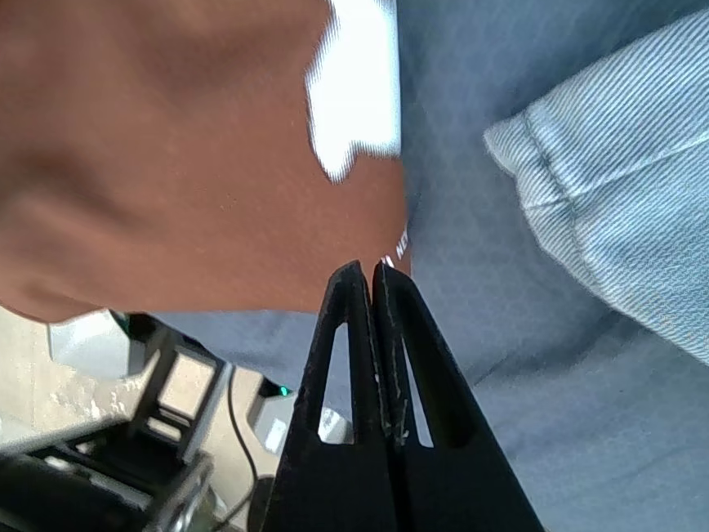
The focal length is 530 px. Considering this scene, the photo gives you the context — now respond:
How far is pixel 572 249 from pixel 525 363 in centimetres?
8.0

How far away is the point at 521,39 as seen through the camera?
0.14 m

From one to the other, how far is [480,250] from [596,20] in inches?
3.08

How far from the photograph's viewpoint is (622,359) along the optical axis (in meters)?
0.20

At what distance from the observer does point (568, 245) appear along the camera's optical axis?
153 millimetres

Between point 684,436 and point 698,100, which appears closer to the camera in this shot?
point 698,100

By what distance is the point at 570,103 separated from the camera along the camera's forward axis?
0.14 m

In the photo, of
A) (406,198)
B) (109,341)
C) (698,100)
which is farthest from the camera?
(109,341)

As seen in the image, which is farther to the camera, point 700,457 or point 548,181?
point 700,457

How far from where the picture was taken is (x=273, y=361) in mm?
281

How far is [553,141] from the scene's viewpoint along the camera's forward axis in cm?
14.3

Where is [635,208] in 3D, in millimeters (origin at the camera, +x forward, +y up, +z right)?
(140, 15, 73)

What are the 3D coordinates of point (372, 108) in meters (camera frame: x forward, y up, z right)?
(0.154, 0.046, 0.005)

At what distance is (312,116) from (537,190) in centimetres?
6.9

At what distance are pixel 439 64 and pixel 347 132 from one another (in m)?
0.03

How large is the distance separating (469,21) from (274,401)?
35.41 inches

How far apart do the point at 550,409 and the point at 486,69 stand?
6.02 inches

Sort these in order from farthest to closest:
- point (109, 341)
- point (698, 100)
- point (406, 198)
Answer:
1. point (109, 341)
2. point (406, 198)
3. point (698, 100)

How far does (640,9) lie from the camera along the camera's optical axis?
0.434 feet

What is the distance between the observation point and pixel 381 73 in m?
0.15

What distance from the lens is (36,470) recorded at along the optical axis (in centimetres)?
46.8

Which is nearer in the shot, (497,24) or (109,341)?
(497,24)

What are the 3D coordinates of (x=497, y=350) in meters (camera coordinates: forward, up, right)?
(0.218, -0.035, 0.058)
